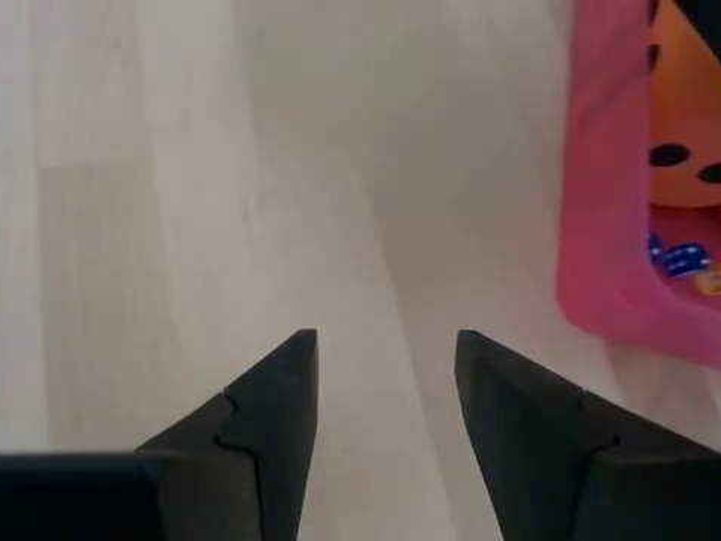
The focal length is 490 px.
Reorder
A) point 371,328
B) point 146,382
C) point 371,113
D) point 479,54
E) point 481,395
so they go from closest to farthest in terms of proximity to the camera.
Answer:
point 481,395 < point 146,382 < point 371,328 < point 371,113 < point 479,54

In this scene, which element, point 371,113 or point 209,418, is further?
point 371,113

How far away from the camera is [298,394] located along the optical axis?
0.079 metres

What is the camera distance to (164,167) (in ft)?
0.703

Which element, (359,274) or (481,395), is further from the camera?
(359,274)

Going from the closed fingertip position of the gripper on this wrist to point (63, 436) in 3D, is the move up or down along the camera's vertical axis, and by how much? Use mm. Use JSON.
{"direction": "down", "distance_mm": 42}

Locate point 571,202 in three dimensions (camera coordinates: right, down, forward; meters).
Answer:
(0.103, -0.033, 0.241)

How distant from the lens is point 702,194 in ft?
0.785

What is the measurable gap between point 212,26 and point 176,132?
0.214 feet

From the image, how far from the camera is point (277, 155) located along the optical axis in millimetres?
227

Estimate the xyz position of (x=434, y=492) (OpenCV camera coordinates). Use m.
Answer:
(0.029, 0.088, 0.193)

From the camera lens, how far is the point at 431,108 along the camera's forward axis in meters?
0.253

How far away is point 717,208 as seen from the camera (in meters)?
0.268

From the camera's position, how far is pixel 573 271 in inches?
8.84

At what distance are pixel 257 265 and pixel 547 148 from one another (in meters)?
0.164

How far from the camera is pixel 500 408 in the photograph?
3.29 inches

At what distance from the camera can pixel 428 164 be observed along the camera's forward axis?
242 mm

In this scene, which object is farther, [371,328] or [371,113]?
[371,113]

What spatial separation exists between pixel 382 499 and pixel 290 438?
0.130m

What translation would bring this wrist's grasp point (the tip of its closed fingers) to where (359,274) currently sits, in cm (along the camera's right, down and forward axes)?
(-0.8, -1.7, 10.7)

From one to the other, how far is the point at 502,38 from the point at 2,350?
0.288 meters

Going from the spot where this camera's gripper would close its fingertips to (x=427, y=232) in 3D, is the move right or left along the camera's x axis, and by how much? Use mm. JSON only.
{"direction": "right", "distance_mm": 23}

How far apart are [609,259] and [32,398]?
229 millimetres

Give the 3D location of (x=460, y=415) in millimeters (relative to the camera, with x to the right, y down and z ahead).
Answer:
(42, 61, 205)

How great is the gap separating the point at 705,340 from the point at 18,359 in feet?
0.904

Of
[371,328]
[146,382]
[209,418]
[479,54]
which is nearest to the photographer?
[209,418]

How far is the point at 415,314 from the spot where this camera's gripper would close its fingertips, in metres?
0.107
